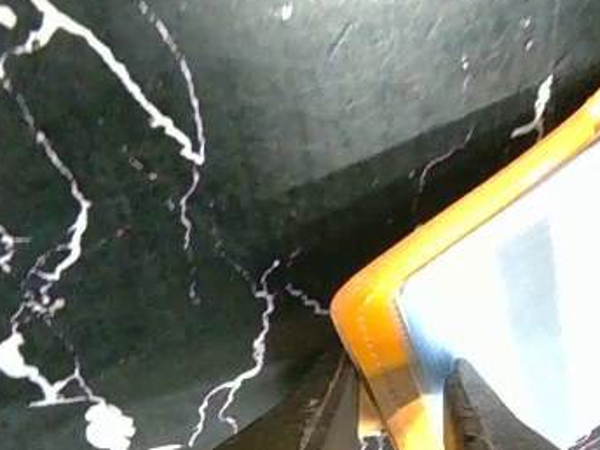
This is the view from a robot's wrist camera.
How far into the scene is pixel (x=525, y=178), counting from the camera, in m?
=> Pixel (x=525, y=178) sits about 0.133 metres away.
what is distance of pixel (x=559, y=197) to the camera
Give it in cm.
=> That's 13.5 centimetres.
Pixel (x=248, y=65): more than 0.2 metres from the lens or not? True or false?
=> False
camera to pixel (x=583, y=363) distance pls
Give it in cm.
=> Looks like 16.8 centimetres.
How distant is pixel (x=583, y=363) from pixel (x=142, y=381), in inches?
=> I'd say 3.9 inches.
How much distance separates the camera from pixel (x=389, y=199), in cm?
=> Maybe 13.9 centimetres.
